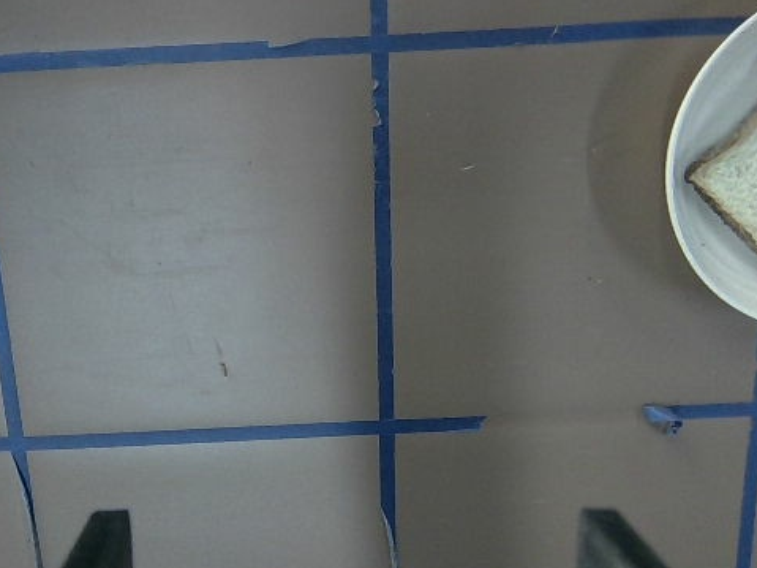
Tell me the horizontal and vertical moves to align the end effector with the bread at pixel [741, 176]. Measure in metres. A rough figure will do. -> Approximately 0.24 m right and 0.08 m up.
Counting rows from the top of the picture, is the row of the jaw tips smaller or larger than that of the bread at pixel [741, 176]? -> The row number is larger for the jaw tips.
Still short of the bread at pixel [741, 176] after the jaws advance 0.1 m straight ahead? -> Yep
